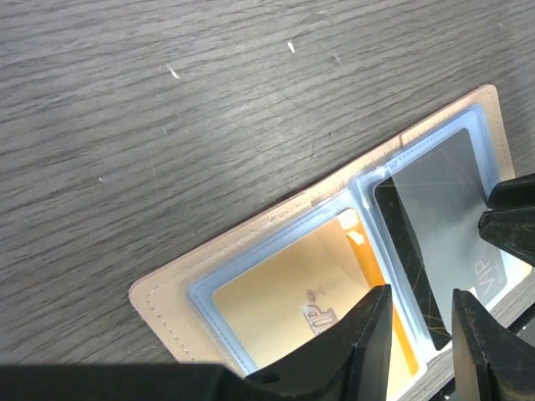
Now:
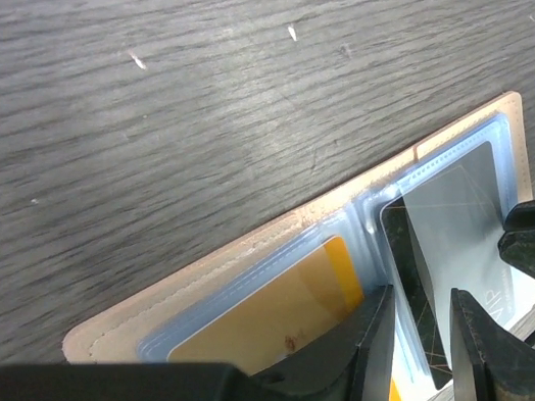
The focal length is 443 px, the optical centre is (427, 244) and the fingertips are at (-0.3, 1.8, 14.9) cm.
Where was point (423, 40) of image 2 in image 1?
[402, 48]
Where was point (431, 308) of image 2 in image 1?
[425, 273]
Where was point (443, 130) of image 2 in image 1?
[424, 120]
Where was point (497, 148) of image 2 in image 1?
[475, 134]
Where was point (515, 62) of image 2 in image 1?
[487, 64]
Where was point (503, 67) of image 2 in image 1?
[477, 69]
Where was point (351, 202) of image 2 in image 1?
[348, 182]
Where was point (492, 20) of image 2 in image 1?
[463, 29]
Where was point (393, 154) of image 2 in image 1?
[381, 143]
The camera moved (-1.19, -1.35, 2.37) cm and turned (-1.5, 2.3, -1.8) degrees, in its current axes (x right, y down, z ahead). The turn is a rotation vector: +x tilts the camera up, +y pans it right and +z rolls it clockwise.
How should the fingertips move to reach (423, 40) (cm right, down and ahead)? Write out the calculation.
Same point in image 1: (402, 48)
Lens distortion: small
Without the rotation = (402, 48) rotated by (1.5, -2.3, 1.8) degrees = (390, 32)
Shift in x = 390 - 423 = -33 px
Pixels from centre = 390 - 427 = -37 px
Depth = (focal length * move right - pixels from centre * move ahead) / shift = (443 * (-1.19) - (-37) * 2.37) / (-33) = (-527.17 - (-87.69)) / (-33) = -439.48 / (-33) = 13.3 cm
Right of the camera = (x - centre x) * depth / focal length = (423 - 427) * 13.3 / 443 = -0.1 cm
Down from the camera = (y - centre y) * depth / focal length = (40 - 244) * 13.3 / 443 = -6.1 cm
From the fingertips = (right, down, depth) - fingertips = (-0.1, -6.1, 13.3) - (-0.3, 1.8, 14.9) = (0.2, -7.9, -1.6) cm
Between the fingers? no
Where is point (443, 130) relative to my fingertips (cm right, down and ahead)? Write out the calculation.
Same point in image 1: (424, 120)
Lens distortion: small
Without the rotation = (424, 120) rotated by (1.5, -2.3, 1.8) degrees = (410, 107)
Shift in x = 410 - 443 = -33 px
Pixels from centre = 410 - 427 = -17 px
Depth = (focal length * move right - pixels from centre * move ahead) / shift = (443 * (-1.19) - (-17) * 2.37) / (-33) = (-527.17 - (-40.29)) / (-33) = -486.88 / (-33) = 14.8 cm
Right of the camera = (x - centre x) * depth / focal length = (443 - 427) * 14.8 / 443 = 0.5 cm
Down from the camera = (y - centre y) * depth / focal length = (130 - 244) * 14.8 / 443 = -3.8 cm
From the fingertips = (right, down, depth) - fingertips = (0.5, -3.8, 14.8) - (-0.3, 1.8, 14.9) = (0.8, -5.6, -0.1) cm
Between the fingers? no
